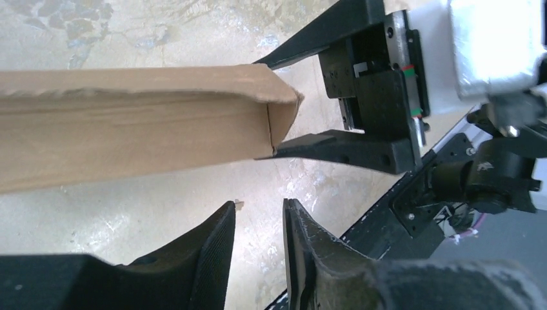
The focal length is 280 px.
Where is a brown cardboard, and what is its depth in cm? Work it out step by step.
Position in the image: (97, 125)
Endpoints: (148, 69), (151, 173)
Size in the image = sqrt((151 - 148)**2 + (173 - 69)**2) = 104 px
Actual size ~ 5.8 cm
Distance from the camera = focal length * actual size / size in the image = 280 * 5.8 / 104 = 15.6 cm
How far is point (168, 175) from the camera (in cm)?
33.1
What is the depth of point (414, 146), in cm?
16.2
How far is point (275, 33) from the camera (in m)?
0.391
